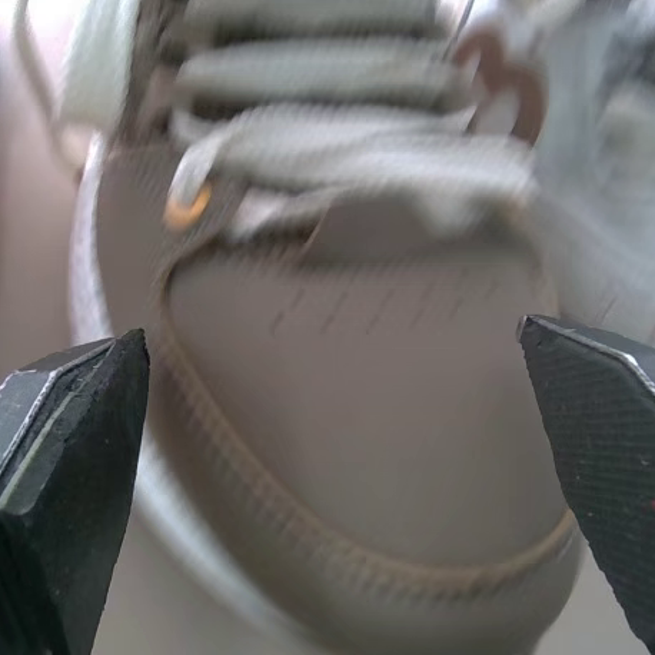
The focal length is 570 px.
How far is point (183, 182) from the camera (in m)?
0.100
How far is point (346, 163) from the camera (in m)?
0.100
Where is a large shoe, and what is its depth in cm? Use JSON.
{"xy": [292, 212], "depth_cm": 9.9}
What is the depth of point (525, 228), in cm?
10.9
